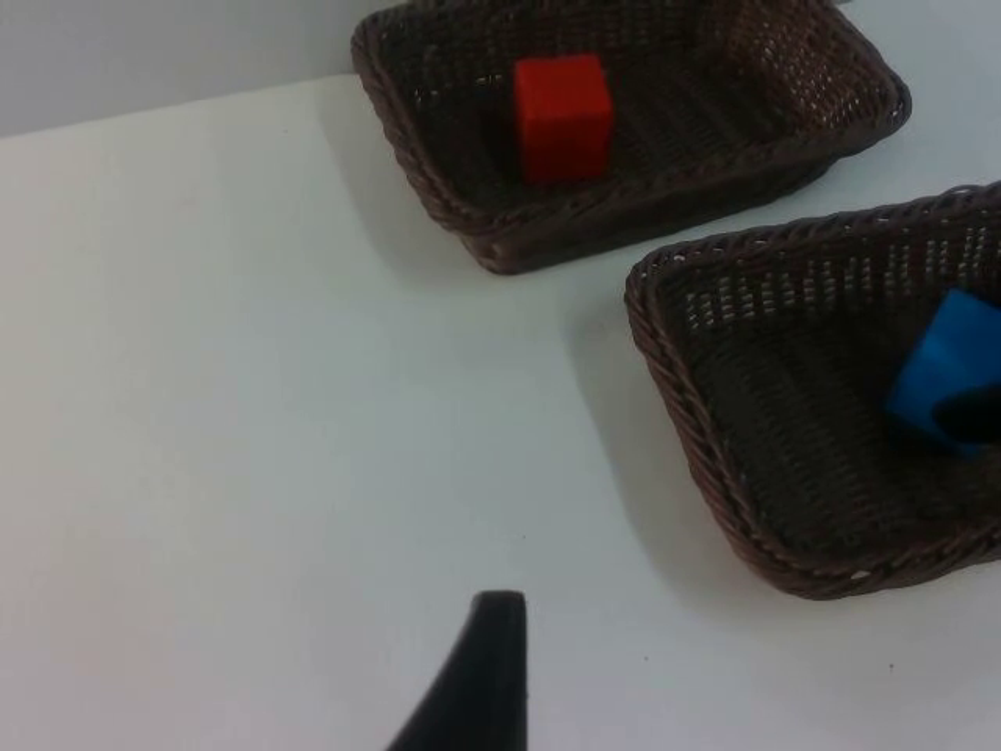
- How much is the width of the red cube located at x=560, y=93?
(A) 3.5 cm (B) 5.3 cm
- (B)
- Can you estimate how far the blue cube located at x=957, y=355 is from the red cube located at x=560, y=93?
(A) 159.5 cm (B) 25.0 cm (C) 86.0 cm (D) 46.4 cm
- (B)
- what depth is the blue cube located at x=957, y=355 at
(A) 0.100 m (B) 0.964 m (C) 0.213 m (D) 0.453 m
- (D)
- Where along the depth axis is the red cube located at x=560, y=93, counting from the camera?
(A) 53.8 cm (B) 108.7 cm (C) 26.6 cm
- (A)
